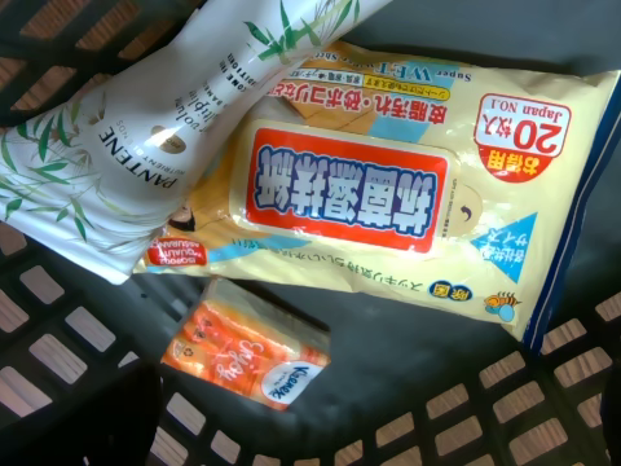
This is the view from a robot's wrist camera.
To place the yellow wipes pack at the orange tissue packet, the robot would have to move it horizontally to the left in the image.
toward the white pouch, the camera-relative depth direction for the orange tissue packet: closer
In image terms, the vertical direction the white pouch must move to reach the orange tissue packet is down.
